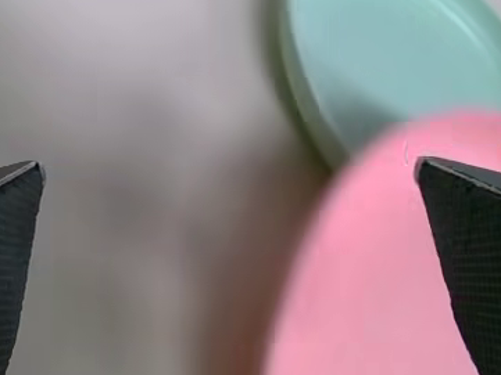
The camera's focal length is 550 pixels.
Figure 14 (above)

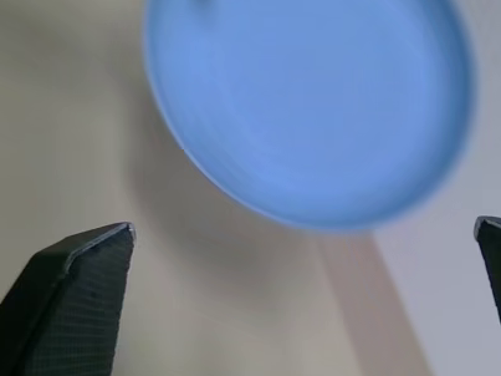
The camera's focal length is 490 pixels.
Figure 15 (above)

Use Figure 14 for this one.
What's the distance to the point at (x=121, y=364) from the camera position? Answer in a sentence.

It's about 147 mm away.

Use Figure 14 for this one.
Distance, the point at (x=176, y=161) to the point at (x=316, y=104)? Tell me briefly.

Close to 61 mm.

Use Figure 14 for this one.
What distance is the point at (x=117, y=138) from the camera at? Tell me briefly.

Approximately 174 mm.

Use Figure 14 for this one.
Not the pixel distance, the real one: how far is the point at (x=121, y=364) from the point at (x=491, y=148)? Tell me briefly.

About 165 mm apart.

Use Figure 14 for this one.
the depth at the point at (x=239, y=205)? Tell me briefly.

Depth: 192 mm.

